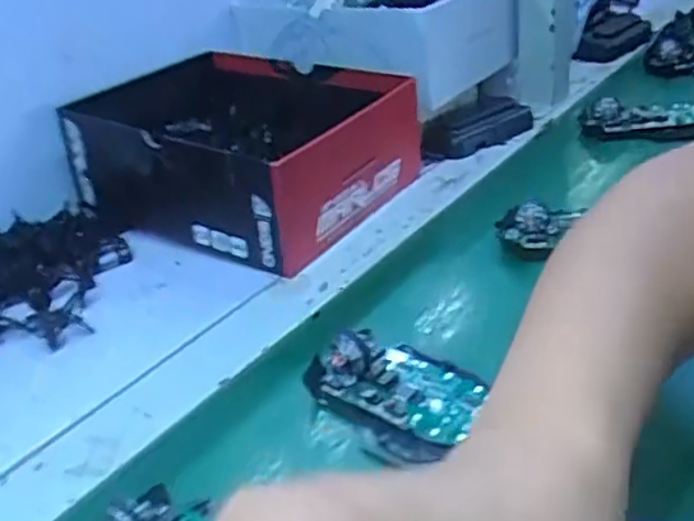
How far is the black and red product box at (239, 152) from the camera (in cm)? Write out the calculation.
Edge pixels: (60, 122), (421, 166)
Actual span ≈ 31.3 cm
Span in pixels = √((421 − 60)² + (166 − 122)²) = 364 px
Focal length ≈ 740 px
Distance from the camera = focal length × actual span ÷ span in pixels = 740 × 31.3 ÷ 364 = 63.6 cm
